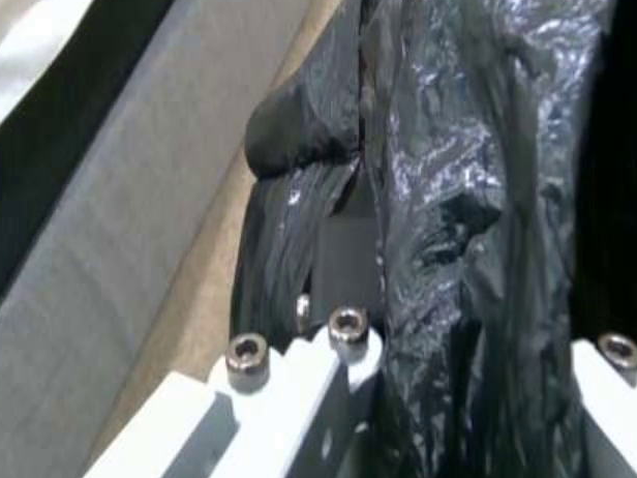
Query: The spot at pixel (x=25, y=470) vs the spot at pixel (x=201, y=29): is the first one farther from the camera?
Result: No
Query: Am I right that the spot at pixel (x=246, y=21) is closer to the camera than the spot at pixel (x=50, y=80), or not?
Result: No
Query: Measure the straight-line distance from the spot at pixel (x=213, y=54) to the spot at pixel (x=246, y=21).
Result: 8.1cm
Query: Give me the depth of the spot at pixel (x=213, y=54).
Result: 60.7cm
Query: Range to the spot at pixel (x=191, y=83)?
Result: 57.8cm
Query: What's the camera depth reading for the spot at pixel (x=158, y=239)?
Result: 56.0cm
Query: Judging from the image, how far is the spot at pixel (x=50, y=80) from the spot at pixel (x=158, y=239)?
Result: 18.1cm
